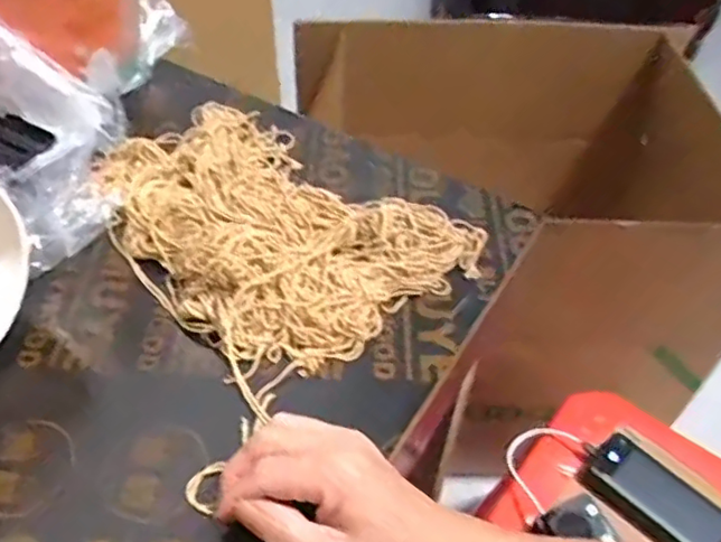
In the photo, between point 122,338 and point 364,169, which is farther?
point 364,169

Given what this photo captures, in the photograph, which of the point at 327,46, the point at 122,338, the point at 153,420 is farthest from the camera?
the point at 327,46

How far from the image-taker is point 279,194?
54.2cm

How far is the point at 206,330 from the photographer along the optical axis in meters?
0.467

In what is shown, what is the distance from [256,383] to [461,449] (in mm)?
794

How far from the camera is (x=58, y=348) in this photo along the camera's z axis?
0.466 meters

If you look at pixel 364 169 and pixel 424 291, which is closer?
pixel 424 291

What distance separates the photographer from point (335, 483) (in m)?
0.334

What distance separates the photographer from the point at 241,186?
54.3 centimetres

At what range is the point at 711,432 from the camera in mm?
1066

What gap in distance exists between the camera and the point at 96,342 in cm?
47.4

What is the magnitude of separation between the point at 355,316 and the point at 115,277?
0.194 meters

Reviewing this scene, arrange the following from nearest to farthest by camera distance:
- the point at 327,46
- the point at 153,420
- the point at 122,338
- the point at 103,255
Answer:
the point at 153,420 < the point at 122,338 < the point at 103,255 < the point at 327,46

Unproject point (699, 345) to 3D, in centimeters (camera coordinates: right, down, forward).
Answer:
(50.3, 11.1, 96.9)

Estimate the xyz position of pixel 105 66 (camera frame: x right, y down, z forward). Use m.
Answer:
(-0.253, -0.203, 0.649)

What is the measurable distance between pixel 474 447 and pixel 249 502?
0.869 metres

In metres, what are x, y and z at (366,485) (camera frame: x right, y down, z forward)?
(0.003, 0.113, 0.343)

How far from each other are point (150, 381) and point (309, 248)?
0.516 ft

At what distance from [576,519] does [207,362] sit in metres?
0.456

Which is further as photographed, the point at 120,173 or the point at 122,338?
the point at 120,173

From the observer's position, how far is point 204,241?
1.559 feet

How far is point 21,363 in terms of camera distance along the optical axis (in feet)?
1.482

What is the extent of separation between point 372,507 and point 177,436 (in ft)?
0.494
